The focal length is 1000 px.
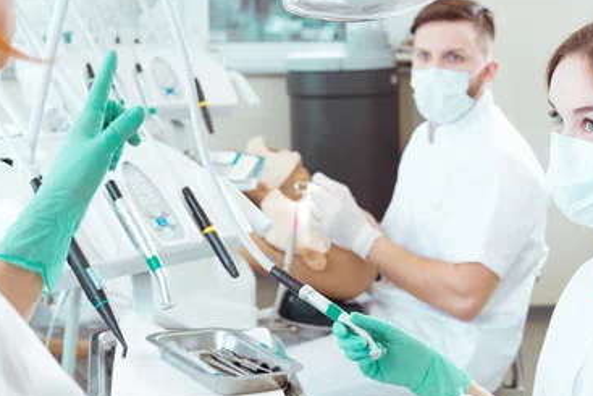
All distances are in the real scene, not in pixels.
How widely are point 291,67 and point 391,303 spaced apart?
1.64m

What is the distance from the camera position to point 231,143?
14.1 feet

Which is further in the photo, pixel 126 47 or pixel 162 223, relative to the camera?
pixel 126 47

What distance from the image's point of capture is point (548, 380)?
1.55 metres

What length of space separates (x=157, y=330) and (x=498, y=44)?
8.20ft

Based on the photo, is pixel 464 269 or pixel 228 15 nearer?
pixel 464 269

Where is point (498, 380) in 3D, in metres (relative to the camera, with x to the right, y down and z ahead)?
(0.49, 0.44, 2.44)

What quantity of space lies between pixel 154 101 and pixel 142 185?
40.6 inches

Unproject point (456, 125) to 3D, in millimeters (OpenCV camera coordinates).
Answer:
(414, -188, 2599)

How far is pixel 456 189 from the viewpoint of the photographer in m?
2.46

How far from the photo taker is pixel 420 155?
2733 millimetres

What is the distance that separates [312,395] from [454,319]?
15.3 inches

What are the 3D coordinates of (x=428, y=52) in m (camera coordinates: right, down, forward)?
(0.34, -0.38, 2.59)

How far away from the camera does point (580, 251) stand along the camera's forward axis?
3.93 metres

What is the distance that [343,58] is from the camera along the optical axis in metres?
3.94

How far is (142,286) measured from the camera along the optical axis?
5.80ft

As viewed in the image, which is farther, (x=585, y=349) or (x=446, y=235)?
(x=446, y=235)

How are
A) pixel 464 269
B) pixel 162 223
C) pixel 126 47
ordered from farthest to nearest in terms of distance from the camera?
pixel 126 47 → pixel 464 269 → pixel 162 223

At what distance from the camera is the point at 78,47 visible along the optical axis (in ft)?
10.00

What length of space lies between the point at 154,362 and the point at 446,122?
1361mm

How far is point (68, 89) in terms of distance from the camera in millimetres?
2440

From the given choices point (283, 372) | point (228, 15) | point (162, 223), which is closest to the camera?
point (283, 372)

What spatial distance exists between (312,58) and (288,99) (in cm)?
37
